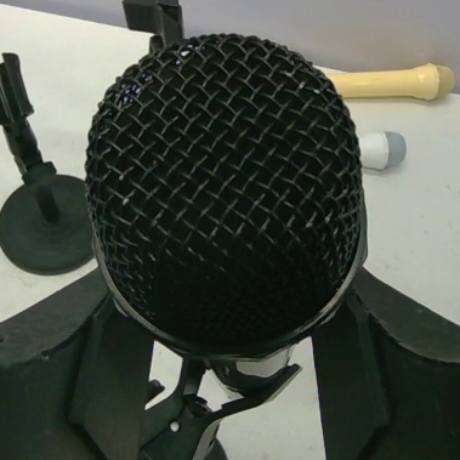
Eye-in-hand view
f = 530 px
Quick one: depth of the black microphone at (226, 194)? 8 centimeters.
I'd like to know the width of the black microphone at (226, 194). 5 centimeters.
